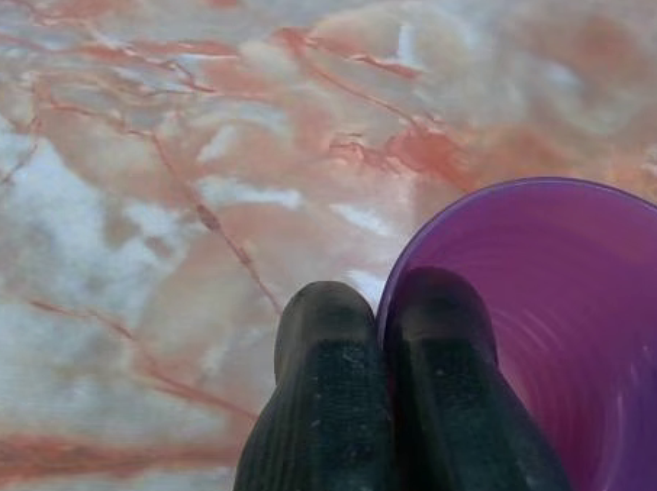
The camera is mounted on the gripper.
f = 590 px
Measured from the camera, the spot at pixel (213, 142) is 9.1 inches away.
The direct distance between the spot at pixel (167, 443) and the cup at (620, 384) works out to 4.8 inches.
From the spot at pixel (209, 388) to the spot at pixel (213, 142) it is 3.9 inches.
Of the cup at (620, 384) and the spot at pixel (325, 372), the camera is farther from the cup at (620, 384).
